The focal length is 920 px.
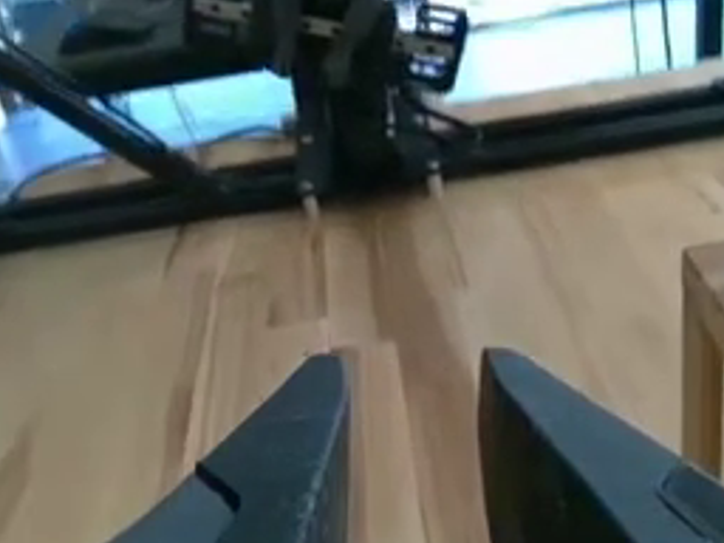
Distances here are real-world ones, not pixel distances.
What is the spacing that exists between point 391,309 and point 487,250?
0.099 meters

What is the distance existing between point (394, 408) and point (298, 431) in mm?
472

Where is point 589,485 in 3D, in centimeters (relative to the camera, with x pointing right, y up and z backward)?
(1.7, -1.6, -7.2)

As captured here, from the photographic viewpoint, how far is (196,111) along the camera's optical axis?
3.473 ft

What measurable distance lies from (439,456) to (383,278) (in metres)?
0.197

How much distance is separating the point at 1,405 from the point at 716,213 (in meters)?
0.528

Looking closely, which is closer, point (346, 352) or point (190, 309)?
point (346, 352)

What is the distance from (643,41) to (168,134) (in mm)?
2837

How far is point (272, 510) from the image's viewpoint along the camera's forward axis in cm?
6.7

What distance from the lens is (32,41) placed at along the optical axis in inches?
46.59

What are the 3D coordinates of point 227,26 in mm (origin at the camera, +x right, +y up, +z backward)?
(-88, 161, -592)

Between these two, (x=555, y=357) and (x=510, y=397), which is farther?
(x=555, y=357)

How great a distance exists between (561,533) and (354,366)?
0.515 m

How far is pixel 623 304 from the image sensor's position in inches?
23.85

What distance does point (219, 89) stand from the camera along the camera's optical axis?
3.673 feet

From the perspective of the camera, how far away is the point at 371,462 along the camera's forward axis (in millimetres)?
513

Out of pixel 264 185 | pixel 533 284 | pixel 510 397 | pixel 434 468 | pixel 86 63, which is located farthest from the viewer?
pixel 86 63

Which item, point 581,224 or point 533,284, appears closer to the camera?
point 533,284

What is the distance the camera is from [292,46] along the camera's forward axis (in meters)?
0.565

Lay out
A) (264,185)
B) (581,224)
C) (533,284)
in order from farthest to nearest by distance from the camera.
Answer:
(264,185)
(581,224)
(533,284)

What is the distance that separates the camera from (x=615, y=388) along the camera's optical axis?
0.535m

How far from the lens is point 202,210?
0.808m

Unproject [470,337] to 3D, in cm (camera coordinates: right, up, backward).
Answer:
(7.0, -4.3, -60.0)
